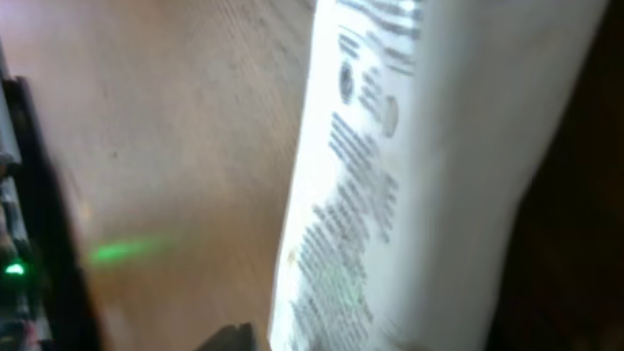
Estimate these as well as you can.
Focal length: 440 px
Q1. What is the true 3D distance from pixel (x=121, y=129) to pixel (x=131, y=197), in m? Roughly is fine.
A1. 0.04 m

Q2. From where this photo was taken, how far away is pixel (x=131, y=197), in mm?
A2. 261 mm

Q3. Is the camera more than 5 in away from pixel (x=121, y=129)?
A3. yes

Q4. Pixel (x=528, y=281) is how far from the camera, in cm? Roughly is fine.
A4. 8 cm

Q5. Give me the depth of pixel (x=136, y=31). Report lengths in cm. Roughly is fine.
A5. 23 cm

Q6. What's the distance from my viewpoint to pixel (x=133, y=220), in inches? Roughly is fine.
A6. 10 in

